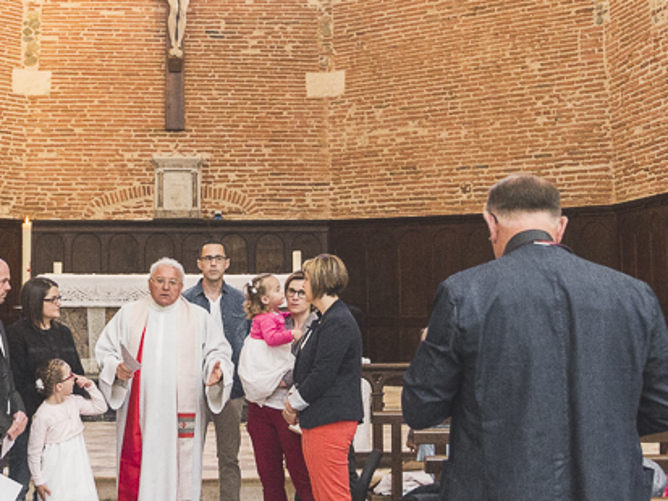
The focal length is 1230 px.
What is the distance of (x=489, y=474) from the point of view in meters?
3.17

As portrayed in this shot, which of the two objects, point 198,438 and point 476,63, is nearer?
point 198,438

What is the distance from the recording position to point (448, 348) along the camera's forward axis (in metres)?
3.18

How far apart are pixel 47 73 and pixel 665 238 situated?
8291mm

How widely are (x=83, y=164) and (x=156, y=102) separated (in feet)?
4.28

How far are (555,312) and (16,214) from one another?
1382cm

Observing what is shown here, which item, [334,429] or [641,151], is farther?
[641,151]

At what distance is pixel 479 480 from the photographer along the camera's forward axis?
126 inches

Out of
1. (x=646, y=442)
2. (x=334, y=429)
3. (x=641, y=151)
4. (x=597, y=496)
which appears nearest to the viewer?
(x=597, y=496)

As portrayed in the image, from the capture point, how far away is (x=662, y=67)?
1298cm

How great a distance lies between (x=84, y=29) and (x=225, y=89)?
2.10 metres

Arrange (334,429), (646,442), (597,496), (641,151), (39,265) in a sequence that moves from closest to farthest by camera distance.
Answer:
(597,496)
(334,429)
(646,442)
(641,151)
(39,265)

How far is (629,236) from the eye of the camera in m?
13.8

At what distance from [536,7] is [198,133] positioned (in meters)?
4.75

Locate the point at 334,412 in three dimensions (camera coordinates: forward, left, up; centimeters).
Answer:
(595, 1, -76)

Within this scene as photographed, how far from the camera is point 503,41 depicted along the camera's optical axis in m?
15.3

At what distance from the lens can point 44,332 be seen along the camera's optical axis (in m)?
6.51

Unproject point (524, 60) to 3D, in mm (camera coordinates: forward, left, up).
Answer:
(15133, -2289, 2313)

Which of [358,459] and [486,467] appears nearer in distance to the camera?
[486,467]

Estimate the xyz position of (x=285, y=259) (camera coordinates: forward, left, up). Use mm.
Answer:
(16504, 660, -111)

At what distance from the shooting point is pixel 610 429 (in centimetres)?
318

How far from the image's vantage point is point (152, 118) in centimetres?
1654

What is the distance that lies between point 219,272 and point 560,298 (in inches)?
158
